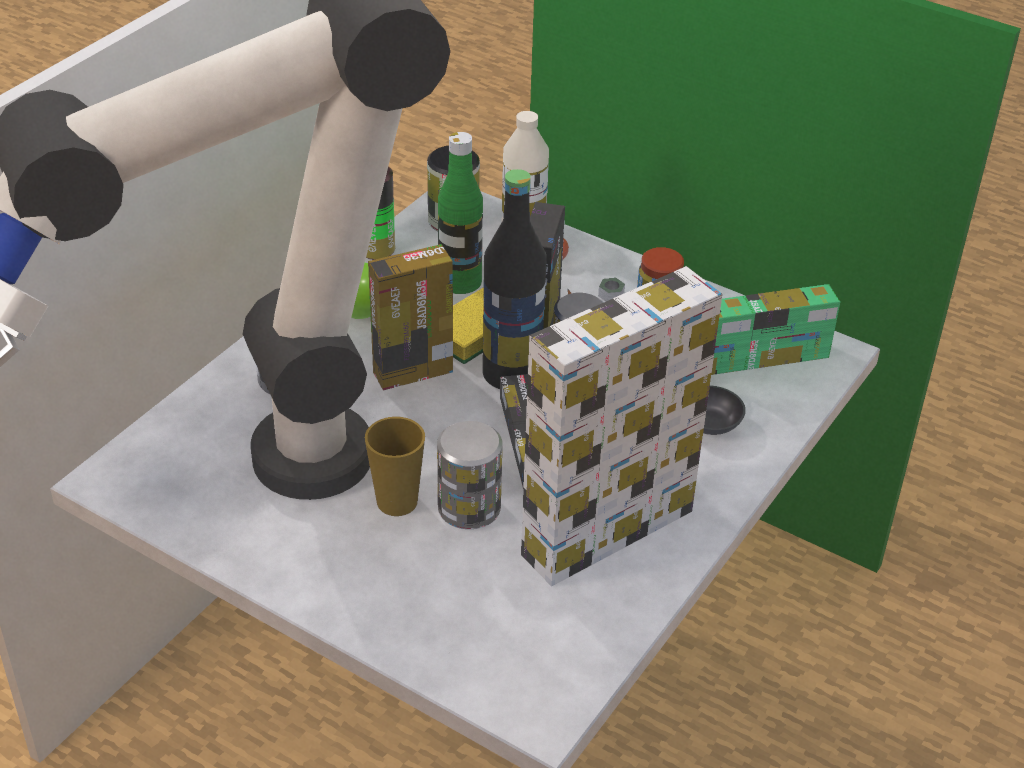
(1) Checking: how far is the box located at x=616, y=422 from my camera right now? Answer in metres. Digits only.
Solution: 1.66
(2) i need the depth for point x=468, y=322
Answer in metres. Digits only.
Solution: 2.07
(3) Are the camera and the bottle located at x=512, y=285 separated by more than 0.8 m? True or false?
Solution: True.
(4) How far off is the can located at x=469, y=474 from whoever took this picture? Answer in metres. Digits only.
Solution: 1.77
(5) distance camera point x=470, y=458
Answer in metres. Digits only.
Solution: 1.76
(6) which of point x=389, y=500 and point x=605, y=290 does the camera see from farther away
Solution: point x=605, y=290
(7) what depth is point x=609, y=359 at
Answer in metres. Digits only.
Solution: 1.59
(8) Q: distance between the box located at x=616, y=422 and the bottle located at x=512, y=285? Answer in metres. Digits only.
Solution: 0.31
